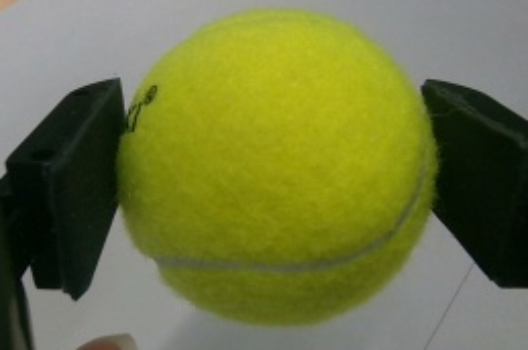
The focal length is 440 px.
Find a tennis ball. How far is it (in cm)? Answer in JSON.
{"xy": [274, 161], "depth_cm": 8.1}
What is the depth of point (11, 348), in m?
0.049
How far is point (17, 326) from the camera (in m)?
0.055
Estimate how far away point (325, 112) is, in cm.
8.3
